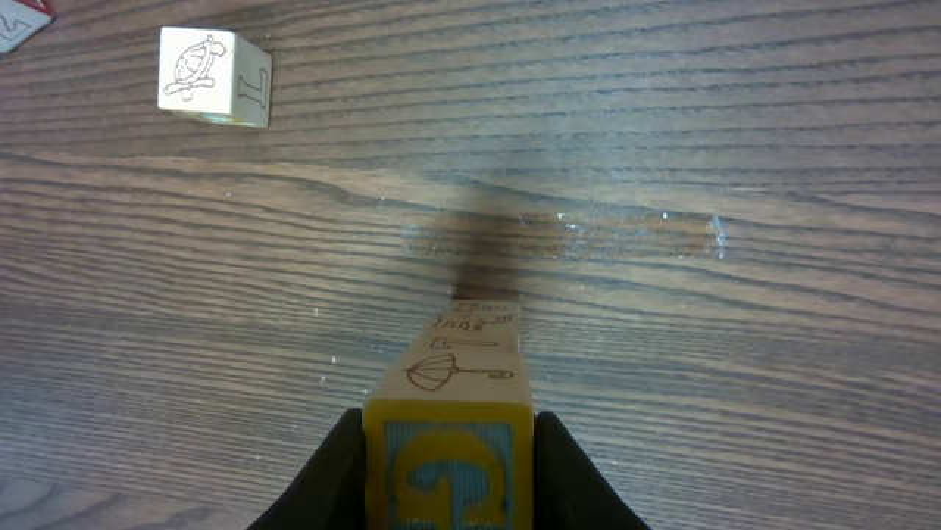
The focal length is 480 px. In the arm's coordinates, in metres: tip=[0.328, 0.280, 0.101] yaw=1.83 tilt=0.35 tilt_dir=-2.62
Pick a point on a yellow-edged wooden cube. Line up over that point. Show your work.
Yellow-edged wooden cube: at (449, 405)
Going straight down, the gripper lands at: (465, 438)
Error right in the picture: about -0.002 m
Error up in the picture: about 0.012 m
Picture right, in the arm's axes = (cos(yaw), sin(yaw)) = (cos(1.83), sin(1.83)) = (-0.256, 0.967)
Picture up, in the arm's axes = (-sin(yaw), cos(yaw)) = (-0.967, -0.256)
Move = error right * picture right + error up * picture up = -0.002 * (-0.256, 0.967) + 0.012 * (-0.967, -0.256) = (-0.011, -0.005) m
New position = tip + move = (0.328, 0.280) + (-0.011, -0.005) = (0.317, 0.275) m
Length of the move = sqrt((-0.011)^2 + (-0.005)^2) = 0.012 m
Lined up before the move (within 0.02 m)? 0.012 < 0.02, so yes
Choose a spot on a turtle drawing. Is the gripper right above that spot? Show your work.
Turtle drawing: at (194, 64)
Going straight down, the gripper lands at: (465, 438)
Error right in the picture: about -0.112 m
Error up in the picture: about 0.101 m
Picture right, in the arm's axes = (cos(yaw), sin(yaw)) = (cos(1.83), sin(1.83)) = (-0.256, 0.967)
Picture up, in the arm's axes = (-sin(yaw), cos(yaw)) = (-0.967, -0.256)
Move = error right * picture right + error up * picture up = -0.112 * (-0.256, 0.967) + 0.101 * (-0.967, -0.256) = (-0.069, -0.134) m
New position = tip + move = (0.328, 0.280) + (-0.069, -0.134) = (0.259, 0.146) m
Length of the move = sqrt((-0.069)^2 + (-0.134)^2) = 0.151 m
Lined up (within 0.02 m)? 0.151 >= 0.02, so no
